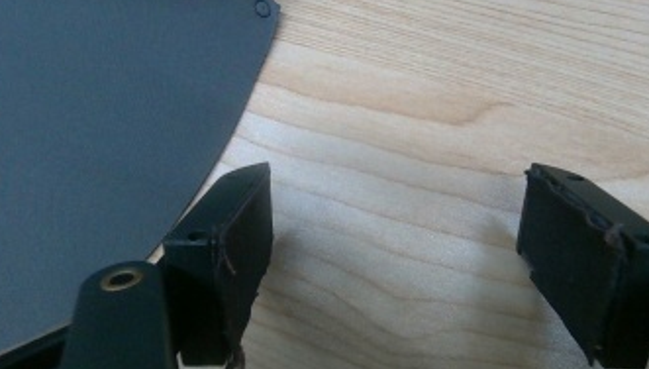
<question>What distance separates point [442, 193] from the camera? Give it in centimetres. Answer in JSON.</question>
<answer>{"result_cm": 13.2}</answer>
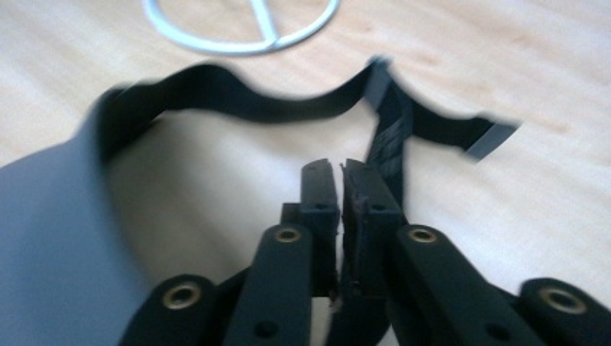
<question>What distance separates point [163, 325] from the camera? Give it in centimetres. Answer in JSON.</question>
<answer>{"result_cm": 5.1}</answer>
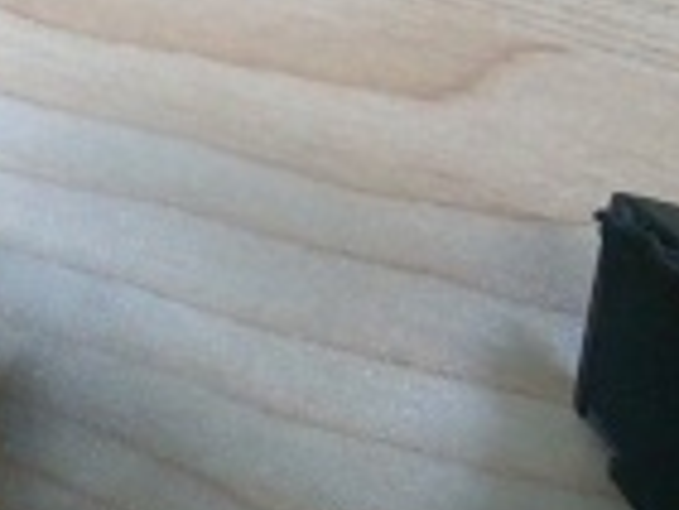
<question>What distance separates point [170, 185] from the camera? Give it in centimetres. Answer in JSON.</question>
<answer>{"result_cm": 13.9}</answer>
